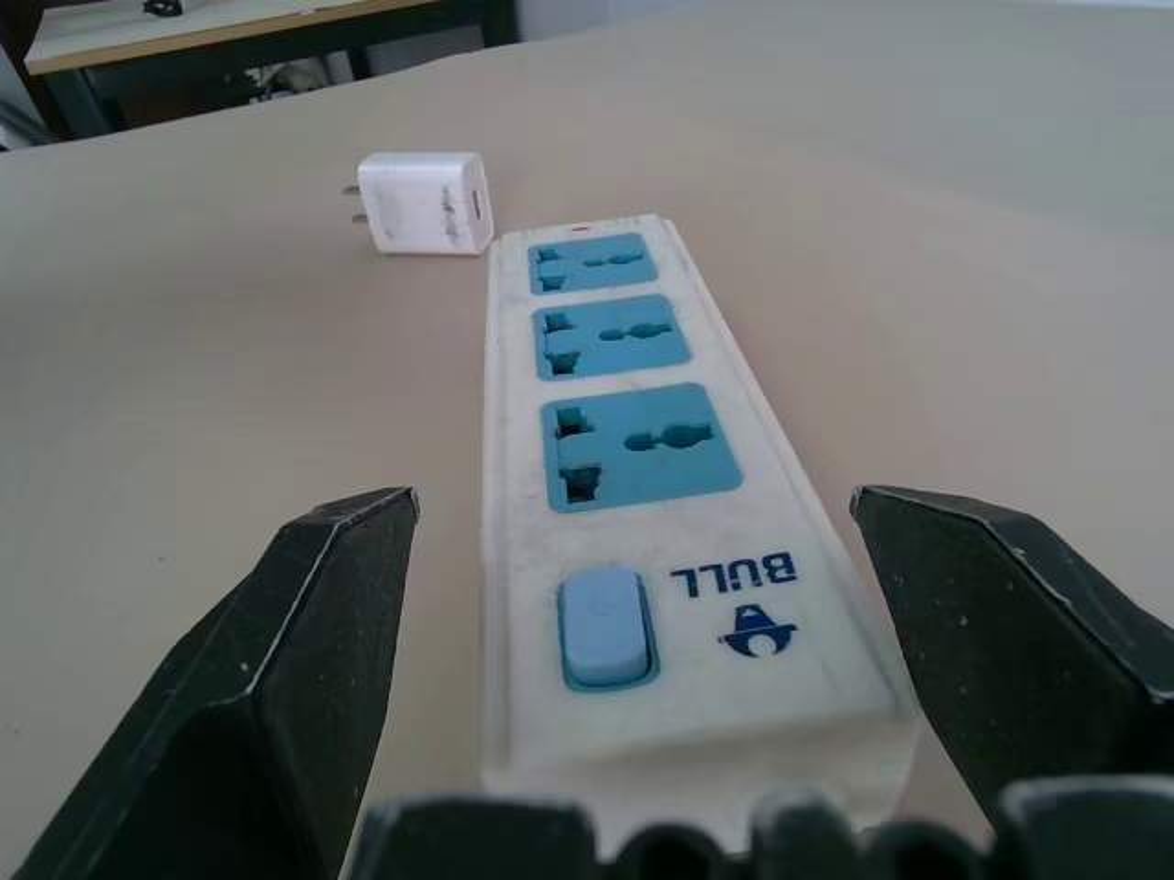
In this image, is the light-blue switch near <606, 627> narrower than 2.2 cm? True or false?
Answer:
True
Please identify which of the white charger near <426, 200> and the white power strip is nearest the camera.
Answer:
Comparing the white charger near <426, 200> with the white power strip, the nearer to the camera is the white power strip.
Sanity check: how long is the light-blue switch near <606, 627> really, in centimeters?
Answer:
Measured along its longest side, the light-blue switch near <606, 627> is about 1.7 cm.
